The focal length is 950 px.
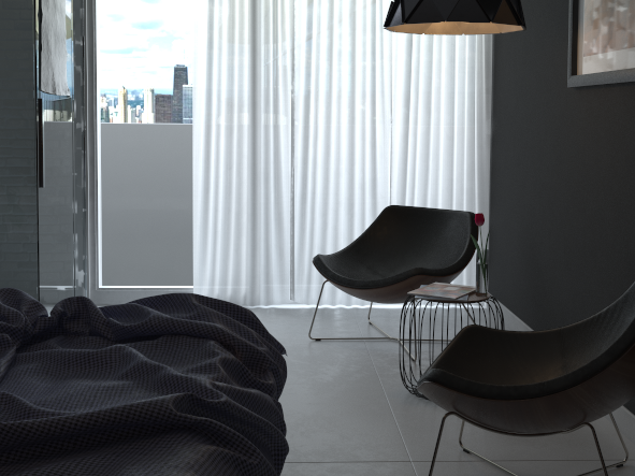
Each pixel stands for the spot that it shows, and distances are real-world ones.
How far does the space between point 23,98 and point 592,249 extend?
2.77 m

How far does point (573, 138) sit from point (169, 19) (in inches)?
108

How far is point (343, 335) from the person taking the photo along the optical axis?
5217 millimetres

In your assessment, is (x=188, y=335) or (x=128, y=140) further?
(x=128, y=140)

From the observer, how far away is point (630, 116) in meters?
3.57

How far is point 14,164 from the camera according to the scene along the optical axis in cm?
466

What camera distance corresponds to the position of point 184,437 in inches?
78.8

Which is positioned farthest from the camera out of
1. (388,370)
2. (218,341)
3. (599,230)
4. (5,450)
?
(388,370)

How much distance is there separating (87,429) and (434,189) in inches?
164

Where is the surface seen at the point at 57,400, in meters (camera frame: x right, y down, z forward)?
(-0.62, 0.38, 2.27)

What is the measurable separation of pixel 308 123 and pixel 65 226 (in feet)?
5.16

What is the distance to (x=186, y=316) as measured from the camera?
2.81m

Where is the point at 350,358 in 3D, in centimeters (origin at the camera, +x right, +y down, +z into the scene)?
(17, 59, 474)

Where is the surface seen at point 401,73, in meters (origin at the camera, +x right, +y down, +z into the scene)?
(0.52, -1.02, 5.84)

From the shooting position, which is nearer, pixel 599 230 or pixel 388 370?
pixel 599 230

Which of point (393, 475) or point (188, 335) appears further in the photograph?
point (393, 475)

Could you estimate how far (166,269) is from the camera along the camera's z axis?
6023 mm

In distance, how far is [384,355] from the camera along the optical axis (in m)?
4.81

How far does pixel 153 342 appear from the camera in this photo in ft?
8.57

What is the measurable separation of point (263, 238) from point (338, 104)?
946 millimetres

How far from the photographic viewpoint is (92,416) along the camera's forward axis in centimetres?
196

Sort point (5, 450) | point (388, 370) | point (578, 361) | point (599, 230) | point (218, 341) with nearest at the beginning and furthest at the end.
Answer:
point (5, 450) < point (218, 341) < point (578, 361) < point (599, 230) < point (388, 370)

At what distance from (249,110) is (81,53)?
42.0 inches
